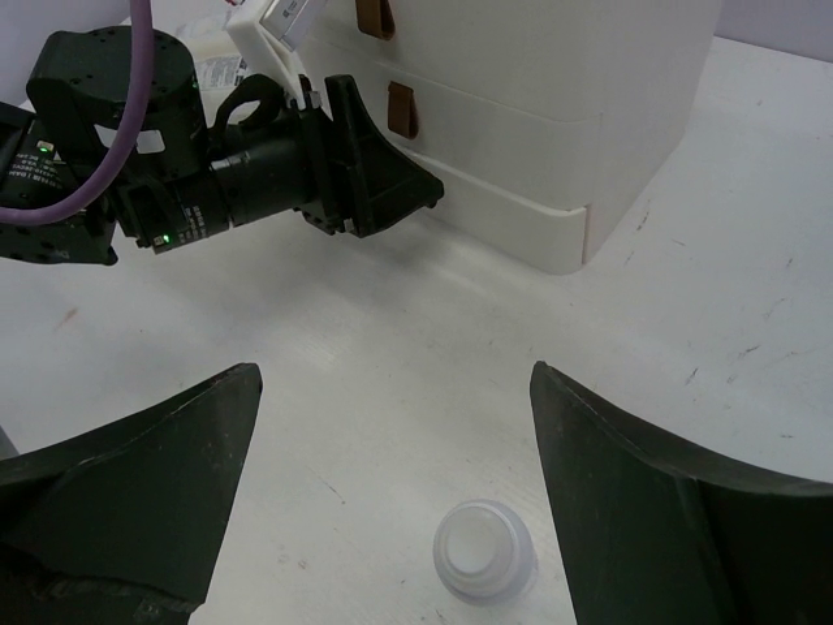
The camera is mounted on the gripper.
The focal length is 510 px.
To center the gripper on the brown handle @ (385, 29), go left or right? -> left
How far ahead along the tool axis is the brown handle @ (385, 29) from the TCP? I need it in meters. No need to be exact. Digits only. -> 0.24
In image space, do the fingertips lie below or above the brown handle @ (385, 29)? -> below
